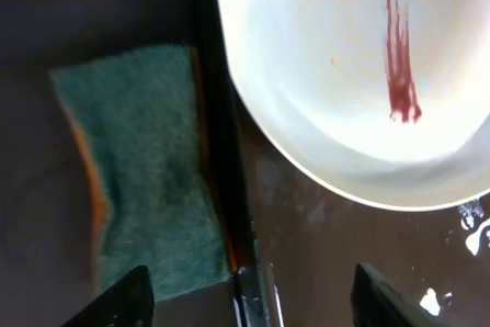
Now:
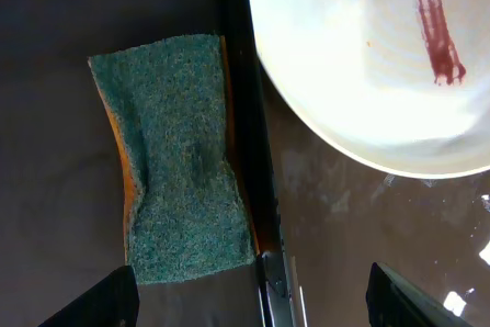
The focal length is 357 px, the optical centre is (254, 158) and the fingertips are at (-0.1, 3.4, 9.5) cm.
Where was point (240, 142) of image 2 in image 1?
[214, 154]
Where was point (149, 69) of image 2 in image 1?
[117, 83]
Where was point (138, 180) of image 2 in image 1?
[108, 198]
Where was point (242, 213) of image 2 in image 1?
[217, 229]
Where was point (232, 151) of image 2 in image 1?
[206, 165]
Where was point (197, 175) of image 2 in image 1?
[169, 192]
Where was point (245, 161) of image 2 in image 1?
[218, 173]
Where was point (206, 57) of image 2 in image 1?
[177, 70]
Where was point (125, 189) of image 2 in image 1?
[93, 207]
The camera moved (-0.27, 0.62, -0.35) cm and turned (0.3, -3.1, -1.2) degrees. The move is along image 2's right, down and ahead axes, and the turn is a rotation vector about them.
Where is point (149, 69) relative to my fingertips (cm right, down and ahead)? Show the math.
In image 1: (117, 83)
Lens distortion: small
Corrected for the turn = (117, 83) rotated by (-0.3, 3.1, 1.2) degrees = (140, 84)
Disparity in y = 84 - 69 = 15 px
Pixels from centre = 84 - 158 = -74 px
Depth = (focal length * move down - pixels from centre * move ahead) / disparity = (357 * 0.62 - (-74) * (-0.35)) / 15 = (221.34 - 25.9) / 15 = 195.44 / 15 = 13.0 cm
Right of the camera = (x - centre x) * depth / focal length = (149 - 254) * 13.0 / 357 = -3.8 cm
Down from the camera = (y - centre y) * depth / focal length = (69 - 158) * 13.0 / 357 = -3.2 cm
Offset = (right, down, depth) - fingertips = (-3.8, -3.2, 13.0) - (-0.1, 3.4, 9.5) = (-3.7, -6.6, 3.5) cm
Is that point where the fingertips would close? no
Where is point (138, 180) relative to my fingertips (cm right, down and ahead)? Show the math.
In image 1: (108, 198)
Lens distortion: small
Corrected for the turn = (108, 198) rotated by (-0.3, 3.1, 1.2) degrees = (129, 196)
Disparity in y = 196 - 180 = 16 px
Pixels from centre = 196 - 158 = 38 px
Depth = (focal length * move down - pixels from centre * move ahead) / disparity = (357 * 0.62 - 38 * (-0.35)) / 16 = (221.34 - (-13.3)) / 16 = 234.64 / 16 = 14.7 cm
Right of the camera = (x - centre x) * depth / focal length = (138 - 254) * 14.7 / 357 = -4.8 cm
Down from the camera = (y - centre y) * depth / focal length = (180 - 158) * 14.7 / 357 = 0.9 cm
Offset = (right, down, depth) - fingertips = (-4.8, 0.9, 14.7) - (-0.1, 3.4, 9.5) = (-4.7, -2.5, 5.2) cm
Is that point where the fingertips would close? no
